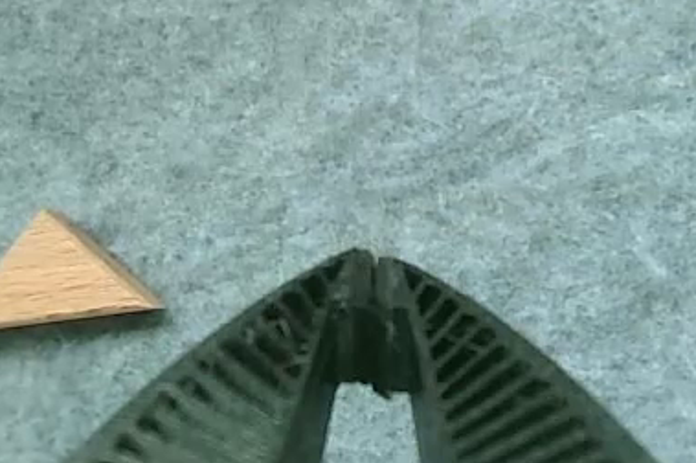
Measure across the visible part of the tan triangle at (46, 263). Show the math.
Real size ≈ 2.3 cm
Edge pixels: (40, 214), (53, 319)
Size in pixels = √((53 − 40)² + (319 − 214)²) = 106 px
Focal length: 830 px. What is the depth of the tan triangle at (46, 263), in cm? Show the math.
Depth = focal length × real size ÷ size in pixels = 830 × 2.3 ÷ 106 = 18.0 cm
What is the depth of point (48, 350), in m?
0.186
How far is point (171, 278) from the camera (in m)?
0.186
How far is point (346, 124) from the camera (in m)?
0.189
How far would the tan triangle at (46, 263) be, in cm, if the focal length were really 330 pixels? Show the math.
Depth = focal length × real size ÷ size in pixels = 330 × 2.3 ÷ 106 = 7.2 cm
